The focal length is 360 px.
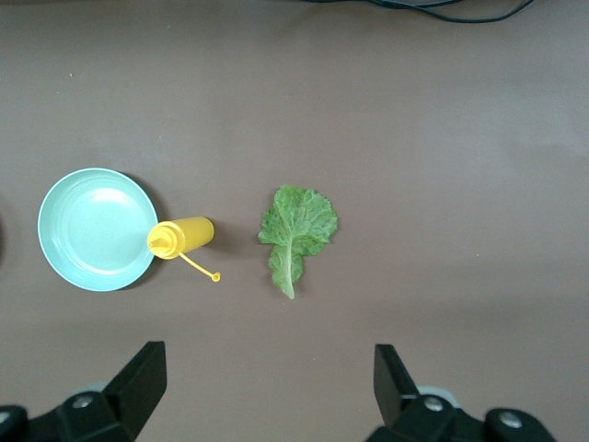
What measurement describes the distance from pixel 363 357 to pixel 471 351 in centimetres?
17.3

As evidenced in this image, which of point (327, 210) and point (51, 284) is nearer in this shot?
point (327, 210)

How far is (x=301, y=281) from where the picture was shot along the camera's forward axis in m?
0.579

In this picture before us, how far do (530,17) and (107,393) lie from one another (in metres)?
0.685

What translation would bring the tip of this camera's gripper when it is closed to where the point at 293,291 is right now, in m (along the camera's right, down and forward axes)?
(0.005, 0.046, 0.384)

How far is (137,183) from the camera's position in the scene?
1.912ft

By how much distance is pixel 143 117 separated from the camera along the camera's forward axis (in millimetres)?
574

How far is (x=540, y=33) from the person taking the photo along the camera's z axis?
52.7cm

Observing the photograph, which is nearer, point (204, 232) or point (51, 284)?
point (204, 232)

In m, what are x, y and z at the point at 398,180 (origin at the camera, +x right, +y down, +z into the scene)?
(0.160, -0.067, 0.557)

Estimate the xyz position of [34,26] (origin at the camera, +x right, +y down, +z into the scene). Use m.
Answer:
(-0.424, -0.318, 0.572)

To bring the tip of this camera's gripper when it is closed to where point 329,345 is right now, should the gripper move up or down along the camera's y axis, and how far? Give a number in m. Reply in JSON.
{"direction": "down", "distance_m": 0.142}

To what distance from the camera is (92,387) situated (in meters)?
0.616

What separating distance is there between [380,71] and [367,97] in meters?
0.043

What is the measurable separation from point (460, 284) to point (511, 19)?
40.8 centimetres

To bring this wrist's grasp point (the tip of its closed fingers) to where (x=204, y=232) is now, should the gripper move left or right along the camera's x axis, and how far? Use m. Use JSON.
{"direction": "left", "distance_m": 0.127}

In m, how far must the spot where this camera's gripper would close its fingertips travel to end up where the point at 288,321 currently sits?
0.434

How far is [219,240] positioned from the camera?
1.910 ft

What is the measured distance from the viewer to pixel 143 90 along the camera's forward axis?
57.0cm

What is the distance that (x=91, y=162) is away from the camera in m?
0.585

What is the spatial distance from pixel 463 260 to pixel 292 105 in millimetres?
364

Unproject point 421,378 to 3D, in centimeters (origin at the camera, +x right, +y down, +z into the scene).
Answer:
(20.5, 25.4, 57.9)

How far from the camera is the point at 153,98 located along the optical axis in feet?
1.872

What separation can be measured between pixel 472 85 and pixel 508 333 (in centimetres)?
39.5

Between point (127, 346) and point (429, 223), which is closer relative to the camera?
point (429, 223)
